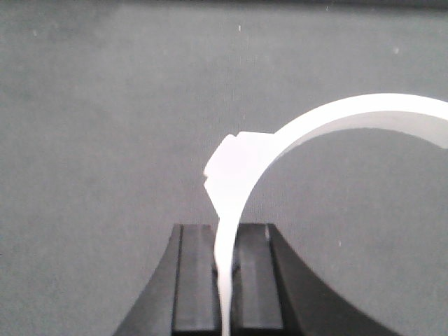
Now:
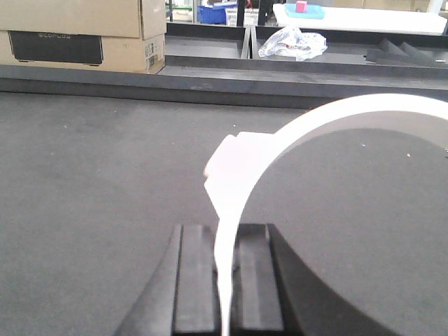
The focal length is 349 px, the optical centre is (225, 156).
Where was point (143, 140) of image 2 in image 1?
[129, 49]
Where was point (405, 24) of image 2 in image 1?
out of view
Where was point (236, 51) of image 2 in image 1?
out of view
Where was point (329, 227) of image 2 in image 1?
[353, 154]
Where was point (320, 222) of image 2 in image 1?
[343, 149]
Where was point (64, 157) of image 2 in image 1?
[34, 73]
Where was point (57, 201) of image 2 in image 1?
[28, 128]
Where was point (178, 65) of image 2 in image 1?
out of view
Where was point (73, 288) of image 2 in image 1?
[52, 234]
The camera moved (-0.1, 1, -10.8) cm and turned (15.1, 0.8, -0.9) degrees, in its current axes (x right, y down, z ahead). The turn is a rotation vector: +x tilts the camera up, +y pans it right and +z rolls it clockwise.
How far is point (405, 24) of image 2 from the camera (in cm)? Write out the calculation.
Match in image 1: out of view, so can't triangulate
Depth ≈ 198.8 cm
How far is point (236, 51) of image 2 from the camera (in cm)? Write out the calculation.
Match in image 1: out of view, so can't triangulate
Depth ≈ 167.1 cm
